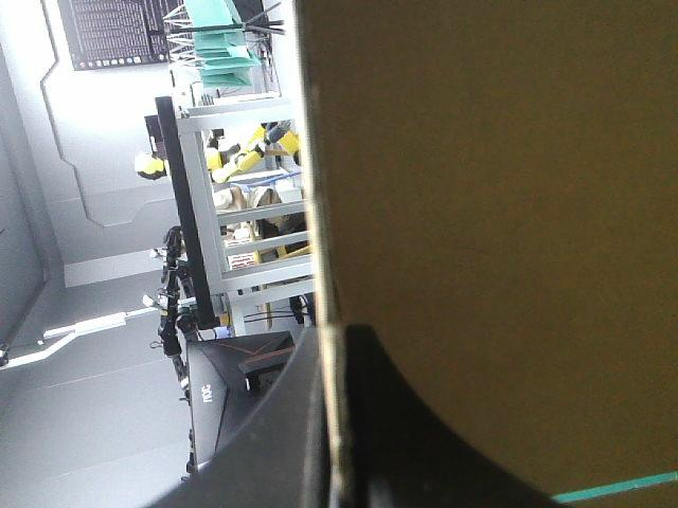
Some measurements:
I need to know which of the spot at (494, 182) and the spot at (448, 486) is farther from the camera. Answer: The spot at (494, 182) lies farther out.
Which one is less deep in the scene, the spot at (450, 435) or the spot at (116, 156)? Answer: The spot at (450, 435), it seems.
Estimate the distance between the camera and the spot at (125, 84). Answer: Approximately 4.15 metres.
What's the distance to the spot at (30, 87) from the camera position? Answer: 4.00 metres.
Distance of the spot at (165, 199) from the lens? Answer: That's 4.46 metres.
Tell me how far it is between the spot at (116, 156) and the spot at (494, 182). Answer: Around 4.54 metres, point to point.
